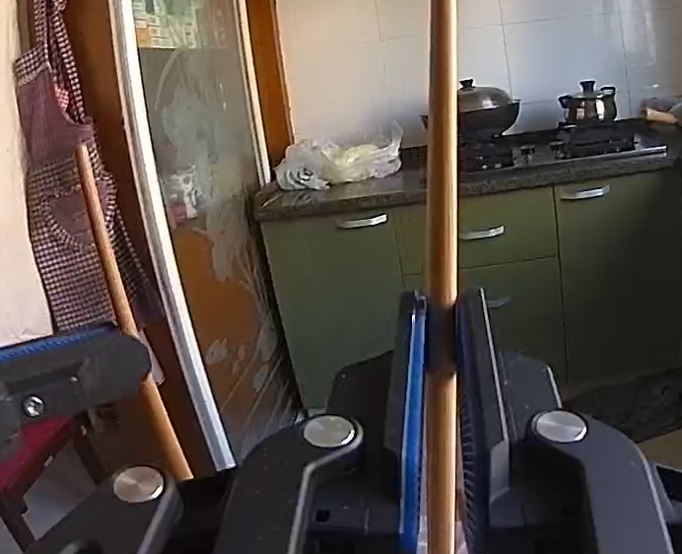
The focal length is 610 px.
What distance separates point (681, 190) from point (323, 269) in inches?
43.09

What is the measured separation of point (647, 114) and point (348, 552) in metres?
1.785

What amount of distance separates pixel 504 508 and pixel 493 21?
85.96 inches

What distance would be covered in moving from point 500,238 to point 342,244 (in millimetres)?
461

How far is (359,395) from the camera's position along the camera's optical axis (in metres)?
0.103

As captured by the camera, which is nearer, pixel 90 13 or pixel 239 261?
pixel 90 13

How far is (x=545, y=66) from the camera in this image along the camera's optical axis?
1.995 meters

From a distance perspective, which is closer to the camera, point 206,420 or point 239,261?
point 206,420

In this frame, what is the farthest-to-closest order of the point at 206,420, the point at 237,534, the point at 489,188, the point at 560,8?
the point at 560,8 > the point at 489,188 > the point at 206,420 > the point at 237,534

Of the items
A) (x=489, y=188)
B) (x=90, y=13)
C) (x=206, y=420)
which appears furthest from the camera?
(x=489, y=188)

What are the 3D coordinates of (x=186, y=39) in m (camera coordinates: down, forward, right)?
(-0.593, 1.456, -0.415)

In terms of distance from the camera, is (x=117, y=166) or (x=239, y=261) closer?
(x=117, y=166)

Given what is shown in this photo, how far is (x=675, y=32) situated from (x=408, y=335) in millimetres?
2311

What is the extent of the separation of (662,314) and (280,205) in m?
1.230

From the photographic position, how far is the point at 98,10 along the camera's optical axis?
1.137 metres

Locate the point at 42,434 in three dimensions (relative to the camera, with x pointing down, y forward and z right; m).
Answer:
(0.421, 1.374, -0.756)

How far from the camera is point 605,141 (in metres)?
1.734

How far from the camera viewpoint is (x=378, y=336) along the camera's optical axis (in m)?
1.887

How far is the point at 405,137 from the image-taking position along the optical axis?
2.152 m

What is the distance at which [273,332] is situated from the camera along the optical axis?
76.18 inches

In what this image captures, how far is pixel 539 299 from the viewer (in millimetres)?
1756

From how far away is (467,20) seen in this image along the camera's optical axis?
1.998 m

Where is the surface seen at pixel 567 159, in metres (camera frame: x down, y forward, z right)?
(-0.337, 1.675, 0.663)
